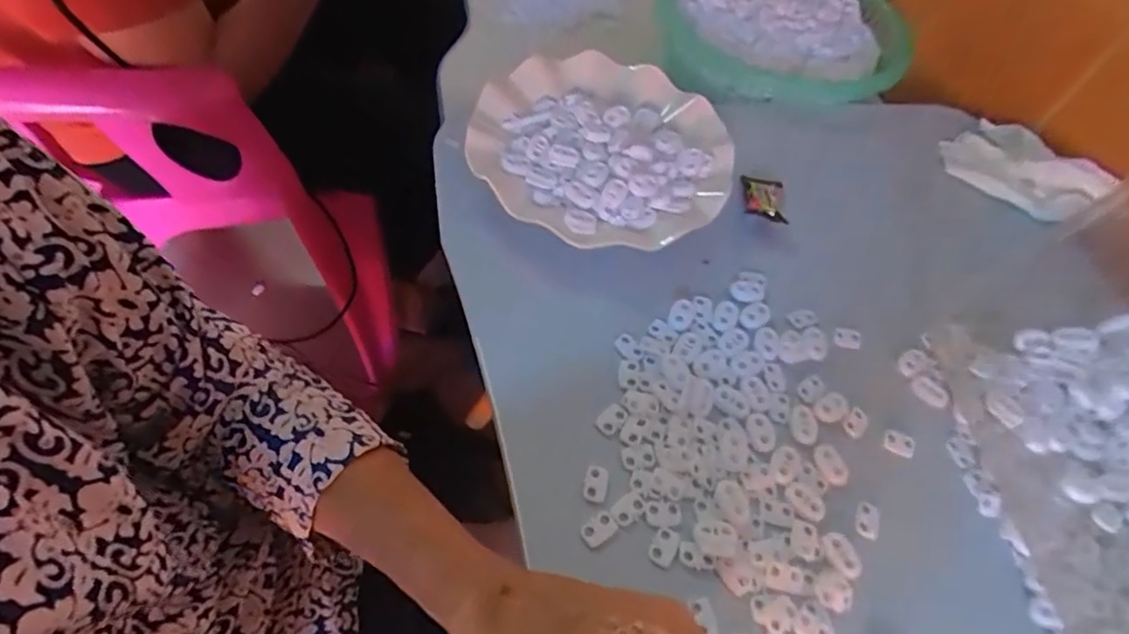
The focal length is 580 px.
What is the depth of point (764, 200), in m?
0.412
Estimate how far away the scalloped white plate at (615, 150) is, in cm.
41.0
